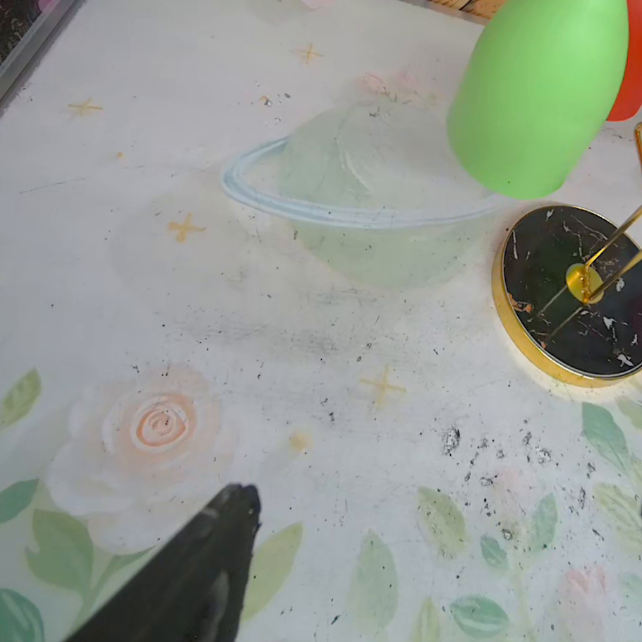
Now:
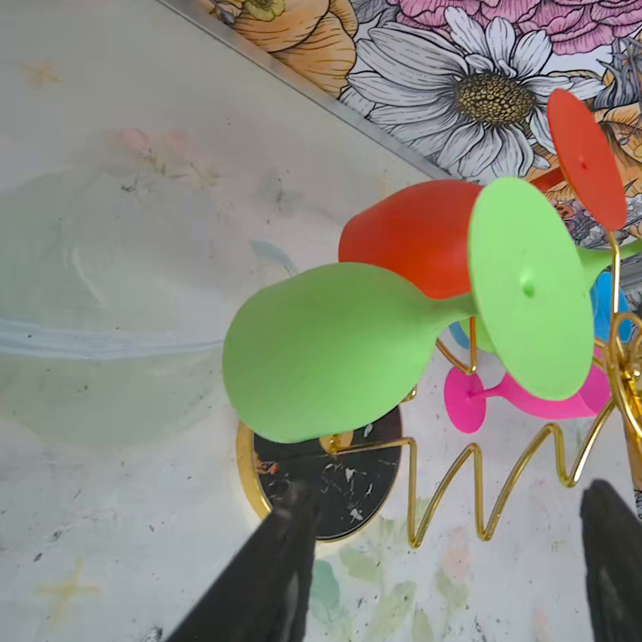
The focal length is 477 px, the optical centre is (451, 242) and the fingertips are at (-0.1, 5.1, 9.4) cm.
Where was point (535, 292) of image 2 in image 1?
out of view
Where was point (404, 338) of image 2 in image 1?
out of view
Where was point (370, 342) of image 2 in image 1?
[556, 17]
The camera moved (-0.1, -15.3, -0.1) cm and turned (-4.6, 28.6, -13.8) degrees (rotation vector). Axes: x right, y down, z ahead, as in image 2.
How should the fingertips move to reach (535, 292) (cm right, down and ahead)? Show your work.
Same point in image 1: out of view, so can't triangulate
Depth ≈ 17.4 cm
Right of the camera = (x - centre x) * depth / focal length = (535 - 451) * 17.4 / 477 = 3.1 cm
Down from the camera = (y - centre y) * depth / focal length = (292 - 242) * 17.4 / 477 = 1.8 cm
Offset = (right, down, depth) - fingertips = (3.1, 1.8, 17.4) - (-0.1, 5.1, 9.4) = (3.2, -3.3, 8.0) cm
Would closing now pinch that exact spot? no
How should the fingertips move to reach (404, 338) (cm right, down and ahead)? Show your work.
Same point in image 1: out of view, so can't triangulate
Depth ≈ 20.1 cm
Right of the camera ≈ -2.0 cm
Down from the camera ≈ 3.8 cm
Offset = (right, down, depth) - fingertips = (-2.0, 3.8, 20.1) - (-0.1, 5.1, 9.4) = (-1.9, -1.3, 10.7) cm
Would closing now pinch that exact spot? no
